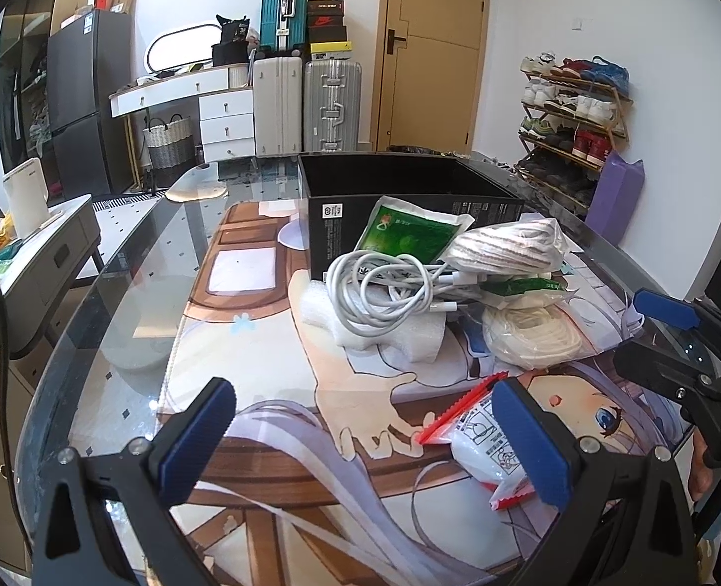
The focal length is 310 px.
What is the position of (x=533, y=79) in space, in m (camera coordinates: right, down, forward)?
(1.027, -1.278, 1.284)

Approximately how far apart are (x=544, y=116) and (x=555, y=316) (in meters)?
1.935

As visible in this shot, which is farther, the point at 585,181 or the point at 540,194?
the point at 585,181

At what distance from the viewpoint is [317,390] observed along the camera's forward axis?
0.162 m

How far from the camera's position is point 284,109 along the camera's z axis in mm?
1560

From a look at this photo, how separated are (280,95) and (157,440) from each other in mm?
1918

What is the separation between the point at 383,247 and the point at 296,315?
0.252 feet

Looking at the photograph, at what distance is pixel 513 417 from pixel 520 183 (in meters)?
0.607

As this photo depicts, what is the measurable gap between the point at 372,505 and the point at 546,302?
179 millimetres

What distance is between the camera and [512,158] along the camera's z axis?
1.986m

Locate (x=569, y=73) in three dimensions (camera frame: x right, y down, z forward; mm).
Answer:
(1050, -1106, 971)

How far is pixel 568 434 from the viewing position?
68 millimetres

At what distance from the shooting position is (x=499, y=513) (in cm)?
10.7

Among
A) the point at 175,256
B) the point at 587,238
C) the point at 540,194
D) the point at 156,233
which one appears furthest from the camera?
the point at 540,194

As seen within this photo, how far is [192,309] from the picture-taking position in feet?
0.667

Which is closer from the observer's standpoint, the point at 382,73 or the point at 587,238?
the point at 587,238

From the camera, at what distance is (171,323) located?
191mm

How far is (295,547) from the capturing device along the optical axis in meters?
0.094

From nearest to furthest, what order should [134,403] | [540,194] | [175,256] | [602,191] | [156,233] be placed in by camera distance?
1. [134,403]
2. [175,256]
3. [156,233]
4. [540,194]
5. [602,191]

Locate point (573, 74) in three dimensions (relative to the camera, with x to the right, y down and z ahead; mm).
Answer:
(1058, -1088, 951)

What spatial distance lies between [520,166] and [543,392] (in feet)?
6.259

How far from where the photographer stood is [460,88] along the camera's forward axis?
6.743 feet

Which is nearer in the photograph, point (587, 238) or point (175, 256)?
point (175, 256)
